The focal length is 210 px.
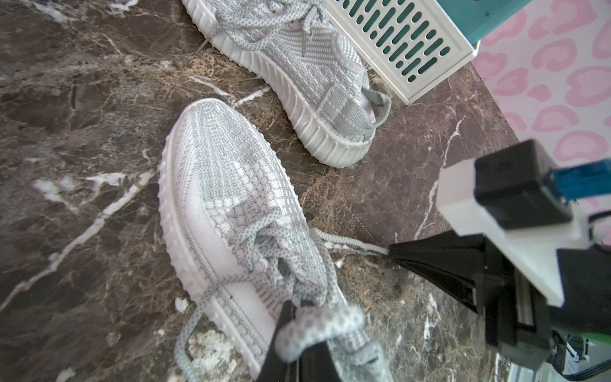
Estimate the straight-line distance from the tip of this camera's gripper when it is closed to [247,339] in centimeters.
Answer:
5.0

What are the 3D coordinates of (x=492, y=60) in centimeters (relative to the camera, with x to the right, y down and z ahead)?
(43.0, -26.8, 47.1)

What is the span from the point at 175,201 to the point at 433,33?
300 mm

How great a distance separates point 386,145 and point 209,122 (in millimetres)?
207

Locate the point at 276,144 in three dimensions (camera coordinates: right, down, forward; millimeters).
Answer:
(-21, -40, 202)

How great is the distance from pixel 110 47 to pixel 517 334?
343 mm

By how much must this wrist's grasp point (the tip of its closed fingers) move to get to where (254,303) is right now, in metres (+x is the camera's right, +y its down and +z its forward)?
(-0.025, 0.011, 0.028)

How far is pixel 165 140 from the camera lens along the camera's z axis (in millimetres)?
163

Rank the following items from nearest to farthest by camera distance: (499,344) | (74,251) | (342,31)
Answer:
(74,251)
(499,344)
(342,31)

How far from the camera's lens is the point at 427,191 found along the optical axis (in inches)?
10.96

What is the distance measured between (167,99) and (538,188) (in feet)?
0.748

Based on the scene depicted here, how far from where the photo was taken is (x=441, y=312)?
0.238 metres

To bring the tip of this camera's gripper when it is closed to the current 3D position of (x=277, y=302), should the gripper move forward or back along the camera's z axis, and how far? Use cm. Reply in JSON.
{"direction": "forward", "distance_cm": 2.2}

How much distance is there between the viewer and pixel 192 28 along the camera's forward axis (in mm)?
195

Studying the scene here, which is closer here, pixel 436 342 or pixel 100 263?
pixel 100 263

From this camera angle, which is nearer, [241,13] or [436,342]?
[241,13]

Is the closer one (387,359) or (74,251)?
(74,251)

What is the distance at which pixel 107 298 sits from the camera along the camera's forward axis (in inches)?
5.06

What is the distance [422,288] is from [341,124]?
192mm

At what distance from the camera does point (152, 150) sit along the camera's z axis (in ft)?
0.517

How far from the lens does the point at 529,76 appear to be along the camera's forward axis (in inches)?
17.62

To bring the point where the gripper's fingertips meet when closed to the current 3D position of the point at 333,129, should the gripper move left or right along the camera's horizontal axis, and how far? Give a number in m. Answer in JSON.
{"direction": "right", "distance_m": 0.030}

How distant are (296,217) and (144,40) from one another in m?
0.184

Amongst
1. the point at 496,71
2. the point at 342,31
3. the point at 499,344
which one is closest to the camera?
the point at 499,344

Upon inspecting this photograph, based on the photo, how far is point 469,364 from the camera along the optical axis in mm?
236

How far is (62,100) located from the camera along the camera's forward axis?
14.3 cm

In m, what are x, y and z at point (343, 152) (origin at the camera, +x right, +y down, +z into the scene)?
(0.040, -0.032, 0.191)
